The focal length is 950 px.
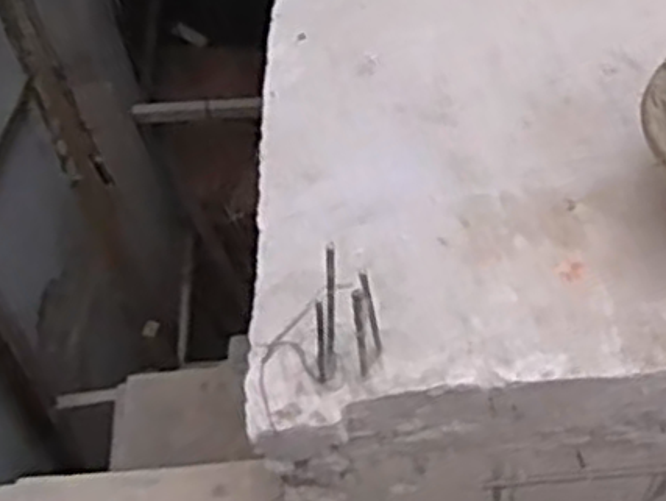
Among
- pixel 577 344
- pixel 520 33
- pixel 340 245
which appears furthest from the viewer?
pixel 520 33

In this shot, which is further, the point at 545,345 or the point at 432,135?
the point at 432,135

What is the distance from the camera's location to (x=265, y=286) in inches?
40.08

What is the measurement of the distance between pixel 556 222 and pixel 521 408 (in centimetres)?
19.8

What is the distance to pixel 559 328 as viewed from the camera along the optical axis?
0.913 metres

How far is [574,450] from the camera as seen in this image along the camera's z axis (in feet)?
3.246

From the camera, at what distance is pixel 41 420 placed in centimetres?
275.2

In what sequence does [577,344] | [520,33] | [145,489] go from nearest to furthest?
1. [577,344]
2. [520,33]
3. [145,489]

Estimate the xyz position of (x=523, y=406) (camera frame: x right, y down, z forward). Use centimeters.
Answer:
(18.3, 14.9, 91.3)

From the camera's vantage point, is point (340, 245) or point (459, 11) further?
point (459, 11)

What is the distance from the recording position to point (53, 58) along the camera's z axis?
275.0 cm

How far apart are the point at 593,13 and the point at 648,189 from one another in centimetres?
29.6

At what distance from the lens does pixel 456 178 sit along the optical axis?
3.426 ft

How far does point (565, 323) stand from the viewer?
915mm

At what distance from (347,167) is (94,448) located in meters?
1.888

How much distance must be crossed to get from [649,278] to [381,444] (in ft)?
1.037

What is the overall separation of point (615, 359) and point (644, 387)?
0.039 metres

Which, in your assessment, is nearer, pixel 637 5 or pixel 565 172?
pixel 565 172

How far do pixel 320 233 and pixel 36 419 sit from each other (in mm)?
1913

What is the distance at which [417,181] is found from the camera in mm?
1051

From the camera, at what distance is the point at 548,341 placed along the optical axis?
906 millimetres

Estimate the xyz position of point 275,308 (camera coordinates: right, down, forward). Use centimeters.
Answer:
(-5.7, 5.8, 99.3)

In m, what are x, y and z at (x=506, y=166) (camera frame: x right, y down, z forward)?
(0.193, -0.093, 1.041)
